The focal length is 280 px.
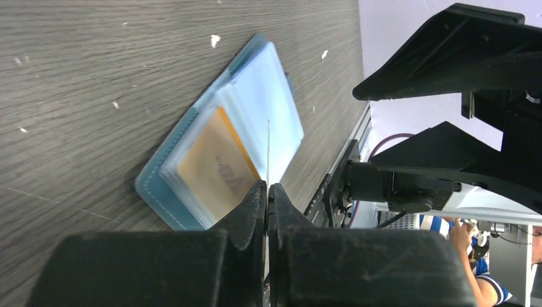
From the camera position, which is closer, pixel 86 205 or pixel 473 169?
pixel 86 205

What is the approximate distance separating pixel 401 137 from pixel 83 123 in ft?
2.320

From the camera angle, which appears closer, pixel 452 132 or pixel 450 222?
pixel 452 132

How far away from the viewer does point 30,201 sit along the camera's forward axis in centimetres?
9.3

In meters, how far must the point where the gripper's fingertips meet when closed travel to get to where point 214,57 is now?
0.091

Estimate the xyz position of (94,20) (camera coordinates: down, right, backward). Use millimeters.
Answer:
(-54, -71, -110)

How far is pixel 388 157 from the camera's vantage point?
0.239 m

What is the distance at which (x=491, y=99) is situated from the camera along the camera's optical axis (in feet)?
0.638

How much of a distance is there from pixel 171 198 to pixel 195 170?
20 millimetres

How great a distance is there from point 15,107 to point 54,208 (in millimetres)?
36

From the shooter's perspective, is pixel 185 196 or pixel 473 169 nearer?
pixel 185 196

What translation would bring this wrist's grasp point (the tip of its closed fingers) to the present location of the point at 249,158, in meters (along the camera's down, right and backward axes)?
(-0.016, -0.012, -0.044)

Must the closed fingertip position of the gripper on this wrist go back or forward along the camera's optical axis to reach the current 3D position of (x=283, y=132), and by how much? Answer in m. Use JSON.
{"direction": "forward", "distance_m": 0.083}

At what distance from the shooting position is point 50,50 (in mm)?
97

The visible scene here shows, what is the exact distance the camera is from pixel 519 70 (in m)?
0.138

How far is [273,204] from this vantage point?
10.8cm

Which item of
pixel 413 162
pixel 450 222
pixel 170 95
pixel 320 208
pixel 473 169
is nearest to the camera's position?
pixel 170 95

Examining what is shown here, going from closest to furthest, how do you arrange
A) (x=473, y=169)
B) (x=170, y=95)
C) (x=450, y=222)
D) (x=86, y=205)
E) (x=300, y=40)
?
(x=86, y=205)
(x=170, y=95)
(x=473, y=169)
(x=300, y=40)
(x=450, y=222)

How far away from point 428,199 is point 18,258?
1.307 feet

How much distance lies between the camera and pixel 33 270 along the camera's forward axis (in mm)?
93

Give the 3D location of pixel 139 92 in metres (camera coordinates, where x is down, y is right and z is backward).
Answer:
(-0.029, -0.061, -0.129)

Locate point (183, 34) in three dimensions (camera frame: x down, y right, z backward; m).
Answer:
(-0.067, -0.048, -0.152)

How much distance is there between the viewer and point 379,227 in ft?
2.580

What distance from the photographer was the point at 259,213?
9.8cm

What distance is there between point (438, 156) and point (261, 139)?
0.143 m

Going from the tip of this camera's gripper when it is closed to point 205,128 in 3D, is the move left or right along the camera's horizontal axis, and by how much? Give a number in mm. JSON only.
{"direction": "left", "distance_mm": 34}

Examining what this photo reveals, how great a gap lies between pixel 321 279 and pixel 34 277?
111 millimetres
